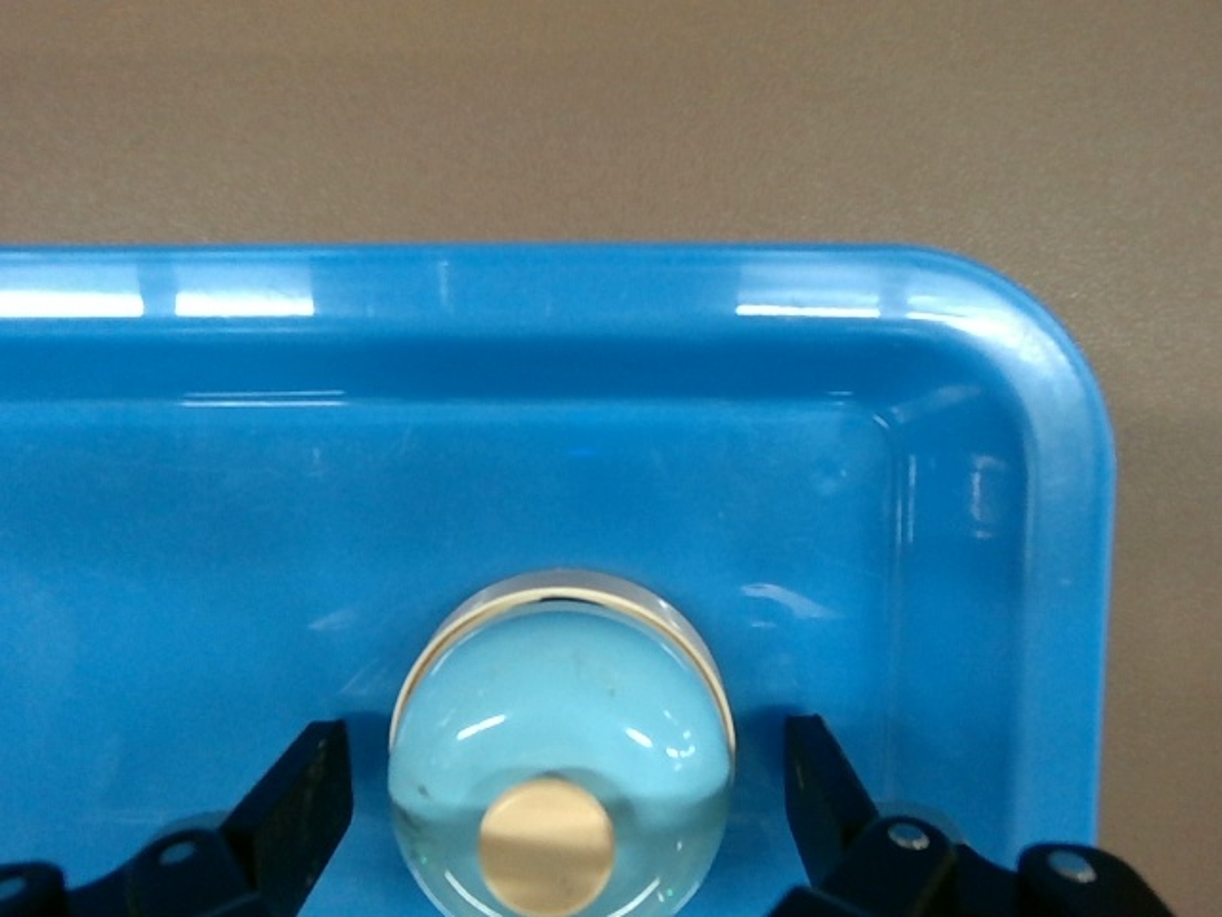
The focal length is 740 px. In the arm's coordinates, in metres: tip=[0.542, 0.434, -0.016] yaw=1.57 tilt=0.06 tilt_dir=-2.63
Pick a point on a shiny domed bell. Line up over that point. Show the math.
Shiny domed bell: at (564, 707)
Where the gripper would land: (566, 730)
Error right in the image ≈ 0.004 m
Error up in the image ≈ 0.026 m
Image right, in the arm's axes = (cos(yaw), sin(yaw)) = (cos(1.57), sin(1.57)) = (0.001, 1.000)
Image up, in the arm's axes = (-sin(yaw), cos(yaw)) = (-1.000, 0.001)
Move = error right · image right + error up · image up = 0.004 · (0.001, 1.000) + 0.026 · (-1.000, 0.001) = (-0.026, 0.004) m
Goal = tip + move = (0.542, 0.434) + (-0.026, 0.004) = (0.516, 0.438) m
Length of the move = √((-0.026)² + 0.004²) = 0.026 m
Lined up to begin with (within 0.02 m)? 0.026 ≥ 0.02, so no
